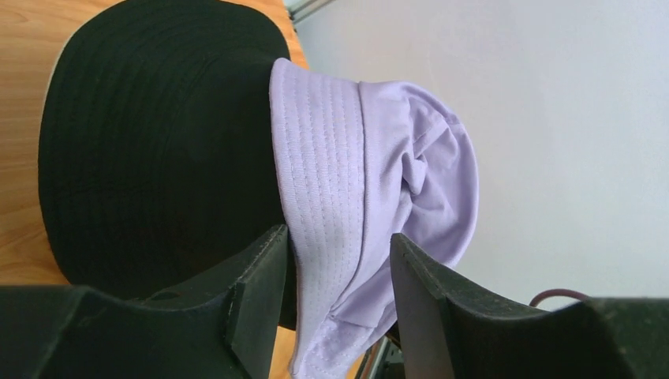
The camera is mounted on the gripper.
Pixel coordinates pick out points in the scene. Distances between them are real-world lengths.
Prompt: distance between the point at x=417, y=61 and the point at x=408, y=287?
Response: 0.748 meters.

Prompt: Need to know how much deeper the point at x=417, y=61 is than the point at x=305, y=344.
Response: 0.576 meters.

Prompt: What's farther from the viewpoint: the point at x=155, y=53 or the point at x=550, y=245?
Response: The point at x=550, y=245.

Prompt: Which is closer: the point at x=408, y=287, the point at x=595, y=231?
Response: The point at x=408, y=287.

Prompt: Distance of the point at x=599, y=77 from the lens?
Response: 0.651 meters.

